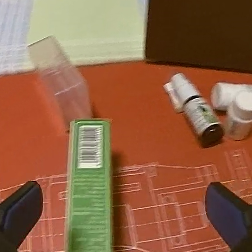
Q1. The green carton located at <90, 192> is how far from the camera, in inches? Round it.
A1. From where the picture was taken, the green carton located at <90, 192> is about 9 inches away.

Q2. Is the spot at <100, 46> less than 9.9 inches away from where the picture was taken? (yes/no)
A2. no

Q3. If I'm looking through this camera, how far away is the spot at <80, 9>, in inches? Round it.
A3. The spot at <80, 9> is at a depth of 17 inches.

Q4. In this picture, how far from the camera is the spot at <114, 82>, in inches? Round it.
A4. From the viewpoint of this photo, the spot at <114, 82> is 14 inches away.

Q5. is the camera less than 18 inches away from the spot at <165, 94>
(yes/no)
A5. yes

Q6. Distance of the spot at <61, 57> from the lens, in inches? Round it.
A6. The camera sees the spot at <61, 57> at a depth of 12 inches.

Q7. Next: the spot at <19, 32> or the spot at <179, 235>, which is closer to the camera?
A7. Checking the spot at <19, 32> against the spot at <179, 235>, the one with less depth is the spot at <179, 235>.

